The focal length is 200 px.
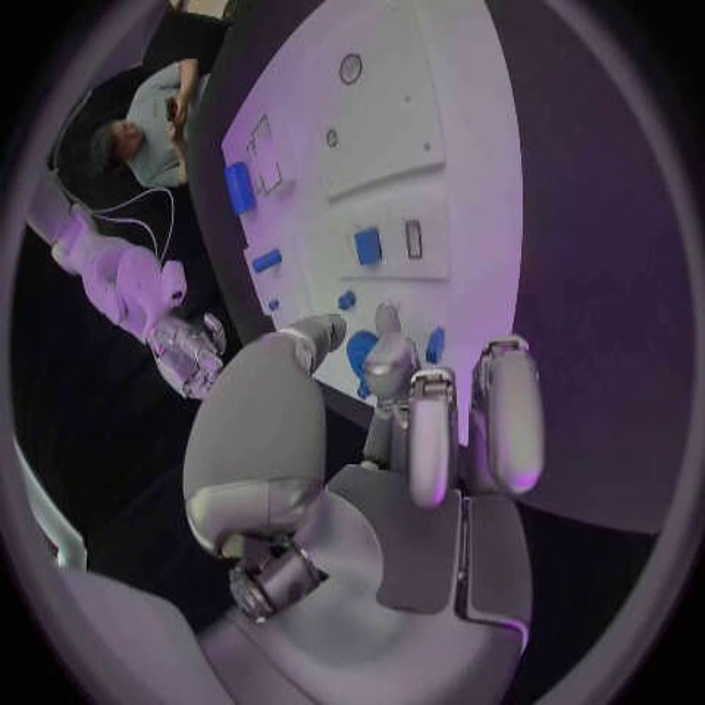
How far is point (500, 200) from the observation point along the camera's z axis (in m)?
0.094

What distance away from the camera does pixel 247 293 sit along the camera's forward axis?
376mm

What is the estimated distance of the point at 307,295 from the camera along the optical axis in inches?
9.88

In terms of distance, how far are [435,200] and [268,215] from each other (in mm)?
212

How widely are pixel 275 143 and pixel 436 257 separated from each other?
186 mm

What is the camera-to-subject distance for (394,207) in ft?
0.449

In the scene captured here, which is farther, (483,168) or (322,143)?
(322,143)

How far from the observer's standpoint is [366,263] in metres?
0.154

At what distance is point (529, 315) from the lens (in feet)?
0.373

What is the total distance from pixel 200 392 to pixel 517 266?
400 millimetres

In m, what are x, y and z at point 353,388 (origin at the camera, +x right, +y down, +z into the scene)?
(-0.005, 0.044, 0.305)

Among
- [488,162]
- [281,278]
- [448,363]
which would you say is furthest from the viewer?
[281,278]

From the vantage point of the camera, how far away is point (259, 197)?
0.222 metres

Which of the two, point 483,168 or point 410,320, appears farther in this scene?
point 410,320

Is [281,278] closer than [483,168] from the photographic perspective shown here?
No

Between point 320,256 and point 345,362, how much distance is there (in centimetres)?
12.5

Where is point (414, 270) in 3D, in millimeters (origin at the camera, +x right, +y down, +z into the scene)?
(46, -52, 150)

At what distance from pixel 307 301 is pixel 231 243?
0.767ft

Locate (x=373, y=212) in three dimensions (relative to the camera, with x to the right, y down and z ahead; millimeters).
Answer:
(14, -91, 148)

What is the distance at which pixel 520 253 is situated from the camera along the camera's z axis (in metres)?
0.101

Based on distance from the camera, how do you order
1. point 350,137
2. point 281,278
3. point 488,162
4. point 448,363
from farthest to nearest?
point 281,278
point 448,363
point 350,137
point 488,162

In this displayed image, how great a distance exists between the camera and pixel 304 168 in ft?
0.540

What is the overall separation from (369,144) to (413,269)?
0.086 m
